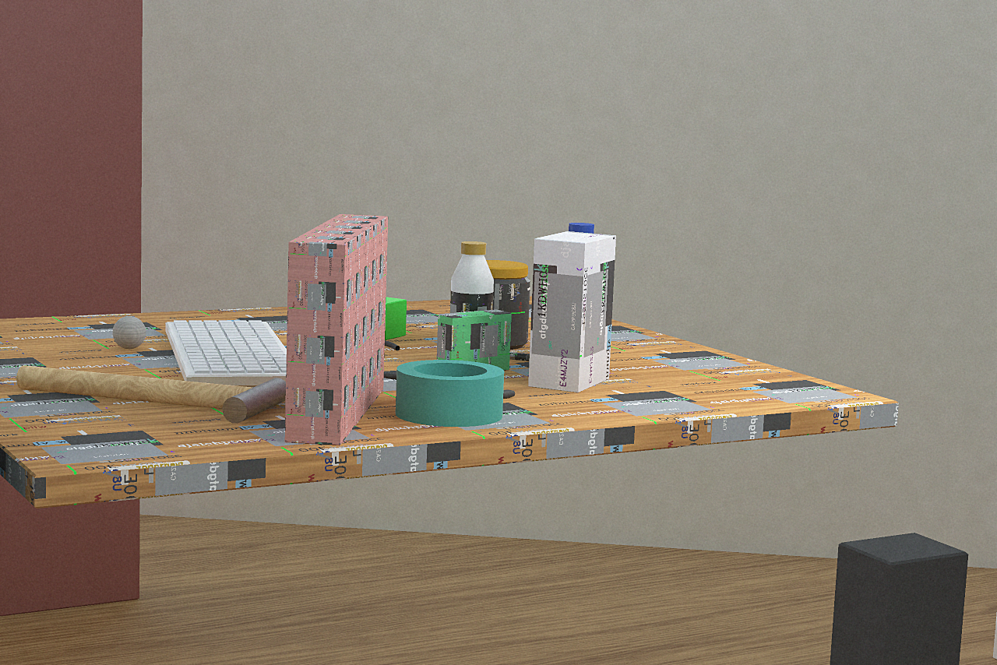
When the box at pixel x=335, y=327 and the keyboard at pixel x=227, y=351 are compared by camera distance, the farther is the keyboard.
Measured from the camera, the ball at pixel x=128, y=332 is 2.13 m away.
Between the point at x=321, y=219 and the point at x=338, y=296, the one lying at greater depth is the point at x=321, y=219.
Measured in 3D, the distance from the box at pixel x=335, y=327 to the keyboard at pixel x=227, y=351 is 0.42 m.
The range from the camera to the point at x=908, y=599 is 3.00 m.
